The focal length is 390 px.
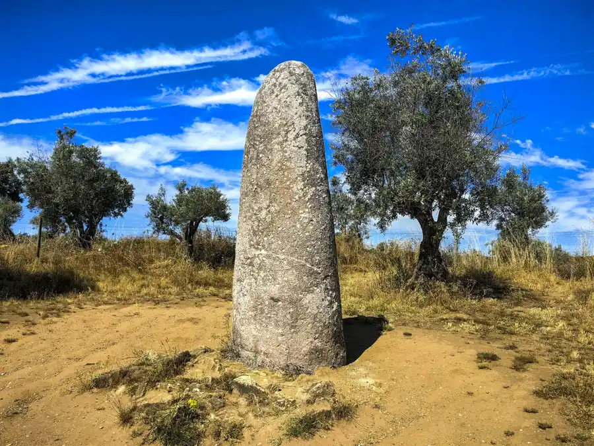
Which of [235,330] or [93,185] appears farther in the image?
[93,185]

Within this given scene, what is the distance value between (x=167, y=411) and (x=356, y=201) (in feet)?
25.7

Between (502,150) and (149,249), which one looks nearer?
(502,150)

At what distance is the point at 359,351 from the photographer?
5.51 meters

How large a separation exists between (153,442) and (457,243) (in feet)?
31.5

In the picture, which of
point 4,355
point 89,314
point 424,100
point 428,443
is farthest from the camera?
point 424,100

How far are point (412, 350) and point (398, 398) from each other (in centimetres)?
136

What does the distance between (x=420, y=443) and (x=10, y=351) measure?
6059 mm

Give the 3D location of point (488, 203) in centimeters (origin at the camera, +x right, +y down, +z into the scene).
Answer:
(453, -45, 934)

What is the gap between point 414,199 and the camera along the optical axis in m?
8.83

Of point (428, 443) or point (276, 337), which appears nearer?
point (428, 443)

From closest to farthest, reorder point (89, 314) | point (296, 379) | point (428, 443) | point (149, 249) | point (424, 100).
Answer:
point (428, 443) < point (296, 379) < point (89, 314) < point (424, 100) < point (149, 249)

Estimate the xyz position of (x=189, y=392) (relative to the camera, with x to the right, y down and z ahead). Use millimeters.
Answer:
(-1166, 1826, 4258)

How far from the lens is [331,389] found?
4148 millimetres

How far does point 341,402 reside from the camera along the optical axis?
398cm

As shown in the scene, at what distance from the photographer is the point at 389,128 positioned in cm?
1002

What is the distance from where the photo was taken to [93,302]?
9.20 meters

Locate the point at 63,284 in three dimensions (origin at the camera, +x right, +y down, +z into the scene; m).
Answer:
(-6.16, 1.62, 10.38)

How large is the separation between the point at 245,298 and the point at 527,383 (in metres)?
3.36

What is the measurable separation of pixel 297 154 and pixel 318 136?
16.3 inches

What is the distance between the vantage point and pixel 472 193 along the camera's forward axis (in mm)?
9328

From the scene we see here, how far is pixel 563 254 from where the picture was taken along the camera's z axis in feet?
46.6

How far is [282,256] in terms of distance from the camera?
15.6 feet
